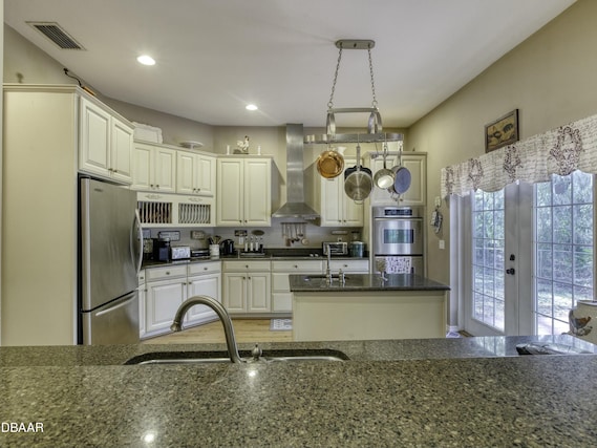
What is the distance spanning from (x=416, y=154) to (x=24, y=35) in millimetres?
4284

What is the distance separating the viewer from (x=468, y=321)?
3.45 metres

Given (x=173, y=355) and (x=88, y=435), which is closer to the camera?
(x=88, y=435)

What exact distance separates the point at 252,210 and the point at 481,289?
3.01m

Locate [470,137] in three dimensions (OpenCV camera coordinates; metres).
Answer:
(1.81, -0.91, 3.21)

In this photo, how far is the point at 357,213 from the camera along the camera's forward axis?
4.56 m

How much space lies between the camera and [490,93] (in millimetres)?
2902

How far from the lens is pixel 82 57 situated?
8.93 feet

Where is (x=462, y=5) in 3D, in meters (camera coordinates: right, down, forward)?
(1.13, -1.50, 2.10)

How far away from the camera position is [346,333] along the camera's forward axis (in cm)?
239

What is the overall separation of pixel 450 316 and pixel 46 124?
4287 millimetres

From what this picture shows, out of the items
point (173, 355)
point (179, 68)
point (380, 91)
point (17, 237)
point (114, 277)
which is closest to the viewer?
point (173, 355)

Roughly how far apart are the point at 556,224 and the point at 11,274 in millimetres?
3941

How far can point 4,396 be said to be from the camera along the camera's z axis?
508mm

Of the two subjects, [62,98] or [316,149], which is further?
[316,149]

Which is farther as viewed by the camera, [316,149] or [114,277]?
[316,149]

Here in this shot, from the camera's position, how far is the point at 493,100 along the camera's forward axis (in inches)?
113

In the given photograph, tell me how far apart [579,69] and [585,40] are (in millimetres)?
172

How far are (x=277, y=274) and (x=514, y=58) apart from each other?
11.2 feet

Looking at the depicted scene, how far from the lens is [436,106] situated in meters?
3.92

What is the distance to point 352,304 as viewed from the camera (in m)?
2.39

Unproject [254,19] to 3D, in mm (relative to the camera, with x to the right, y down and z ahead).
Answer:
(-328, -1523, 2254)

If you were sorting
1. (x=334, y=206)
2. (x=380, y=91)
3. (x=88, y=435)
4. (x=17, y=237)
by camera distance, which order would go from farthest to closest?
(x=334, y=206), (x=380, y=91), (x=17, y=237), (x=88, y=435)
